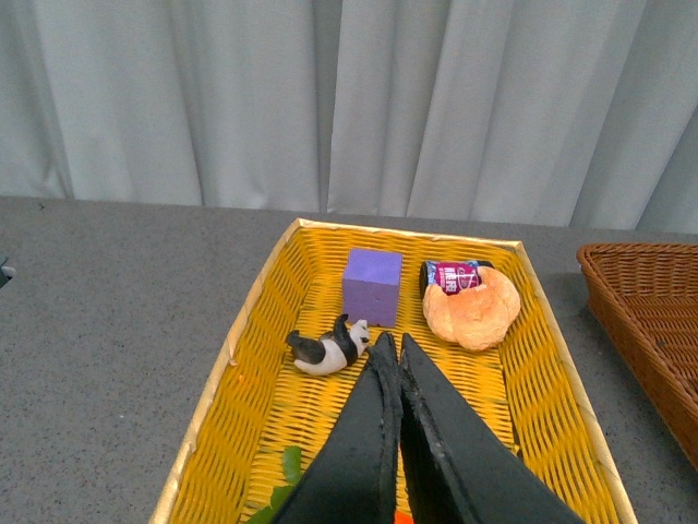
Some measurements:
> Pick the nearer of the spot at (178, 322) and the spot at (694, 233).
the spot at (178, 322)
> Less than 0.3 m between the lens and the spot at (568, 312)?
no
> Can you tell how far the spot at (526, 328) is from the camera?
roughly 0.424 m
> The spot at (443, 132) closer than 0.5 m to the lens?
no
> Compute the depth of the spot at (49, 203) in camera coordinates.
roughly 0.674 m
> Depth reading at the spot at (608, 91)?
roughly 0.574 m
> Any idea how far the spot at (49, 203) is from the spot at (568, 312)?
roughly 0.762 m
